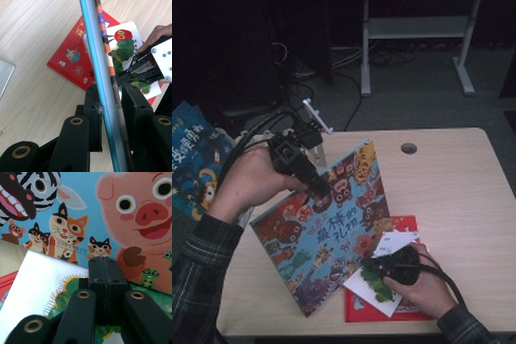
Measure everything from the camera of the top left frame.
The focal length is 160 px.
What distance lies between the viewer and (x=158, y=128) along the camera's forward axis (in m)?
0.064

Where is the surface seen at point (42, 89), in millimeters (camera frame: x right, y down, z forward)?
(-89, 7, 328)

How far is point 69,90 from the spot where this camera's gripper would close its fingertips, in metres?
0.231

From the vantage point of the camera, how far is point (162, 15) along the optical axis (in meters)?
0.388

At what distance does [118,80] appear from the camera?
303mm

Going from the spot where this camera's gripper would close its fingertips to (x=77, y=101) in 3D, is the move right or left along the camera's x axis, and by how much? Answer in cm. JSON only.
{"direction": "left", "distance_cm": 3.5}

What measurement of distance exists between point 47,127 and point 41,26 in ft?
0.698

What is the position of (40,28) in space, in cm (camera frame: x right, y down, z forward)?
(-9.6, -12.2, 33.7)

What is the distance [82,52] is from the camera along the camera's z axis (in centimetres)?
33.7

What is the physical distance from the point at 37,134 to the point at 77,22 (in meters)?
0.251

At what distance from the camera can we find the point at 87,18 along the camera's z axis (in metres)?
0.080

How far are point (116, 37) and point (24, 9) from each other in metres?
0.204

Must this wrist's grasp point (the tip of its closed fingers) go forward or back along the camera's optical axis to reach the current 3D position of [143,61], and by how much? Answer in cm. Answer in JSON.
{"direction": "forward", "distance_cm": 16.3}

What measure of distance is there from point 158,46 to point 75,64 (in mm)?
175

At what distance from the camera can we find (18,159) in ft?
0.180

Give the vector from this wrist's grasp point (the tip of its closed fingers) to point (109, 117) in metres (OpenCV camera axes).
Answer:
(-0.005, 0.009, -0.032)

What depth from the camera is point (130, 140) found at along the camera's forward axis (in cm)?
8.1

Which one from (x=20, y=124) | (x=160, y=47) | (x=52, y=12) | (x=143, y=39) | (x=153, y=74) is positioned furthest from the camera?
(x=143, y=39)

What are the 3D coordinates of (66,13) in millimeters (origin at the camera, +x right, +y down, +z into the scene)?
(-43, -162, 349)

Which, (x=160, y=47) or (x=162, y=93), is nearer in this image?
(x=160, y=47)

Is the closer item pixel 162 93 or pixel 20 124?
pixel 20 124

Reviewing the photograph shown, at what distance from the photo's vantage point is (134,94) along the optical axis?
0.091 m

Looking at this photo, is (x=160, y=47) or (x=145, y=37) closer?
(x=160, y=47)

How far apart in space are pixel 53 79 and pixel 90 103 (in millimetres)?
260

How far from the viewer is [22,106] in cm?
32.0

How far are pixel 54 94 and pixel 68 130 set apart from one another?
27.2 cm

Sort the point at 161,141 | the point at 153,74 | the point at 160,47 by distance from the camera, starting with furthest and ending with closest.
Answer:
the point at 153,74 → the point at 160,47 → the point at 161,141
